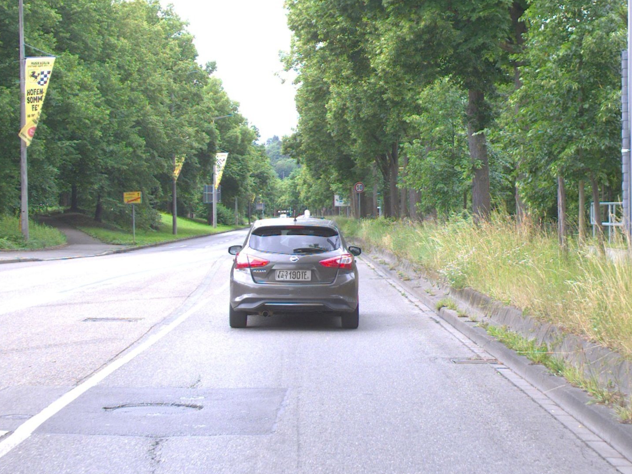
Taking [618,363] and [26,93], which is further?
[26,93]

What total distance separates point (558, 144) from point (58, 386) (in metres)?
13.7

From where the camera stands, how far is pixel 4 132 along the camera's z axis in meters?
63.6

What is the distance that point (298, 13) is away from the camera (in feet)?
136

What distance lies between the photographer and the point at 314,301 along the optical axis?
19.3 m

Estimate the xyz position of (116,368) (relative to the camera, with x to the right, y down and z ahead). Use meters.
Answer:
(-1.99, 1.31, 15.01)

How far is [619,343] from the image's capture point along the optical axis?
43.2 feet

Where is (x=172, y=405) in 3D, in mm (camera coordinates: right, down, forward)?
(-1167, 1366, 12260)

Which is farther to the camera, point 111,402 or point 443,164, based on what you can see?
point 443,164

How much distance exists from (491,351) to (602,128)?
8795mm

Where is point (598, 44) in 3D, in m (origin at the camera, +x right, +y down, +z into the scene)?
(4.70, -3.18, 24.89)

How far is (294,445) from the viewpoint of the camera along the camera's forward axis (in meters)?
10.1

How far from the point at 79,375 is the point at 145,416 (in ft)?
9.19

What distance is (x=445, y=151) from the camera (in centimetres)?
5610

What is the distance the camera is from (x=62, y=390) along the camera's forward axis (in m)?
13.1

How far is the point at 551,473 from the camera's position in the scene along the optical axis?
9.05 m

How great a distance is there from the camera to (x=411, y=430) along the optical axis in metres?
10.9

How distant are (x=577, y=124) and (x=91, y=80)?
139ft

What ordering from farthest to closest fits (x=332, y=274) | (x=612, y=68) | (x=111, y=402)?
(x=612, y=68) > (x=332, y=274) > (x=111, y=402)

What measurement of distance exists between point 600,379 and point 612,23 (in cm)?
1444

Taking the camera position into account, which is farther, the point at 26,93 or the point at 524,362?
the point at 26,93

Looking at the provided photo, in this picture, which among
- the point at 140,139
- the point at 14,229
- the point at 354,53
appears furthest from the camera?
the point at 140,139

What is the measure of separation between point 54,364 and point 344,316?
5583 millimetres
